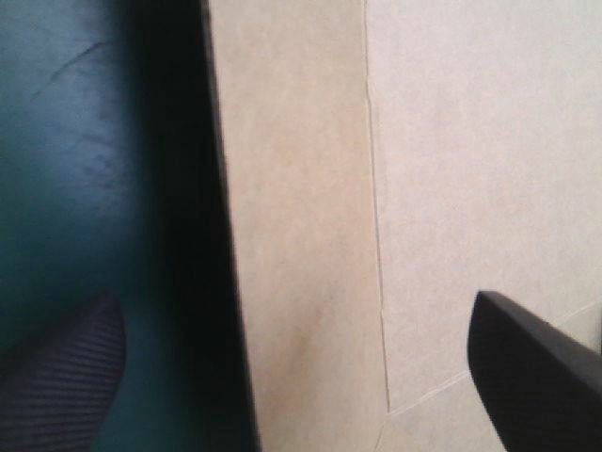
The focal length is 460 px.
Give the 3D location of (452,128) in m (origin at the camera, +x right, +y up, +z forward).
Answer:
(0.070, 0.034, 0.212)

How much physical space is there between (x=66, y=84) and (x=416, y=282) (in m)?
0.158

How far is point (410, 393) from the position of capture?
215 millimetres

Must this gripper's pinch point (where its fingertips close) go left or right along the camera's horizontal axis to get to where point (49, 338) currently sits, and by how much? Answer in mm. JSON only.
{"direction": "left", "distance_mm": 49}

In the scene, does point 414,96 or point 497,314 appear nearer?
point 497,314

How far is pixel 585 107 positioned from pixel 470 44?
96 millimetres

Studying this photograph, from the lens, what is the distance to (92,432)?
0.103m

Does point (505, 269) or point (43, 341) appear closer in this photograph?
point (43, 341)

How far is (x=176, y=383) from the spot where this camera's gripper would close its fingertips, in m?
0.066

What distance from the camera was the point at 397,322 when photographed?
20.7 centimetres

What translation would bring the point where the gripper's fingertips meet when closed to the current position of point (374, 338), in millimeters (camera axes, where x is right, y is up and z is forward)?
(31, -25, 74)

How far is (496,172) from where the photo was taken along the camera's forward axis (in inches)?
9.02

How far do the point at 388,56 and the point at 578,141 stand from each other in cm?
14.0

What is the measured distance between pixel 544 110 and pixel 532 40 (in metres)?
0.036

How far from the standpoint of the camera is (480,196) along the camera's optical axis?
22.5cm

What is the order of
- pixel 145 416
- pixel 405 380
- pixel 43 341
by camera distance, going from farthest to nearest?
pixel 405 380, pixel 145 416, pixel 43 341

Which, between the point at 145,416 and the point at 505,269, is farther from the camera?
the point at 505,269

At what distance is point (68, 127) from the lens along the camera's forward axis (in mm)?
137

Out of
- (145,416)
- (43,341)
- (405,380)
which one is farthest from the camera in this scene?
(405,380)

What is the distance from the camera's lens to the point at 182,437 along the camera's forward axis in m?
0.163

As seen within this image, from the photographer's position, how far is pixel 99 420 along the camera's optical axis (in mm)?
106

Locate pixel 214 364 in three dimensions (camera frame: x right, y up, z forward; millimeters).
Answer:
(-29, -58, 166)

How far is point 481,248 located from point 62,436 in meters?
0.195

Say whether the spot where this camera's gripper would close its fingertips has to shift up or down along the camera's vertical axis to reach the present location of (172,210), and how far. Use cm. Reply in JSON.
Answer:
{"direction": "up", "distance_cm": 2.9}

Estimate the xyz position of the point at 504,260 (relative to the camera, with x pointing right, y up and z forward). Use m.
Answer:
(0.106, -0.029, 0.239)

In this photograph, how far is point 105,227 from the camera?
144mm

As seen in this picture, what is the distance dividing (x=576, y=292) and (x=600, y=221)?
1.76 inches
